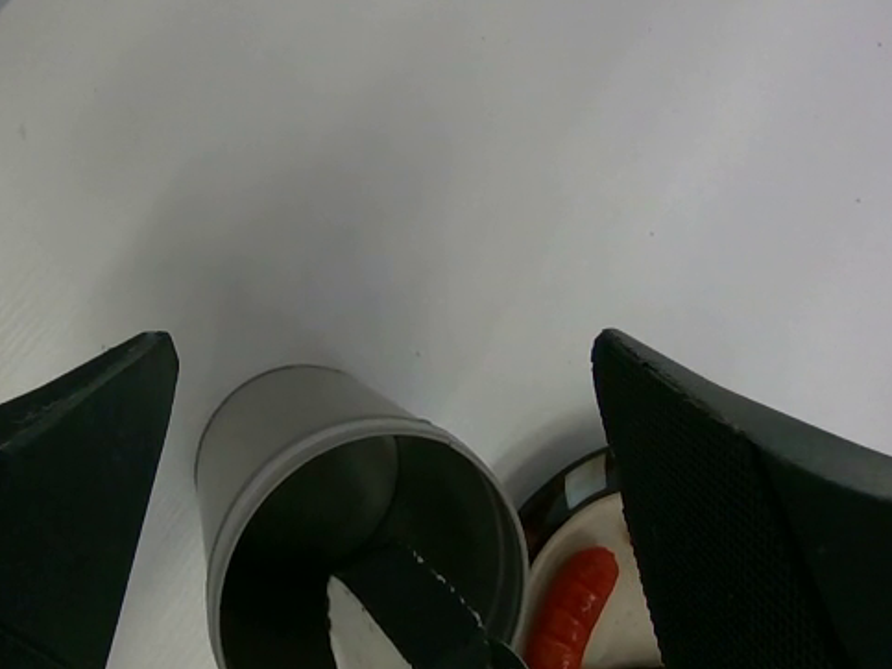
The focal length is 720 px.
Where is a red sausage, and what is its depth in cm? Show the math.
Position in the image: (578, 592)
Edges: (540, 609), (591, 628)
Apparent size = sqrt((591 - 540)**2 + (628 - 609)**2) = 54 px
Physical size ~ 2.8 cm
Distance = focal length * physical size / apparent size = 720 * 2.8 / 54 = 37.3 cm
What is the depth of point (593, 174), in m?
0.422
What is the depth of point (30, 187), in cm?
34.2
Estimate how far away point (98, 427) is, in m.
0.111
